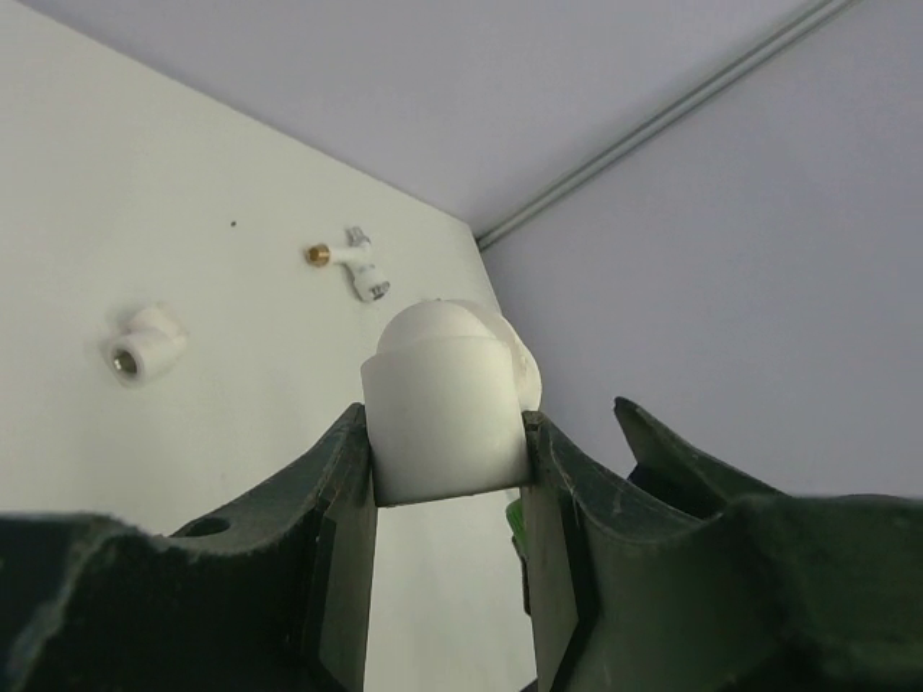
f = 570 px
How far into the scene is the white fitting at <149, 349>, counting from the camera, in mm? 399 millimetres, roughly.
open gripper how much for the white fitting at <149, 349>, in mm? I'd put it at 55 millimetres.
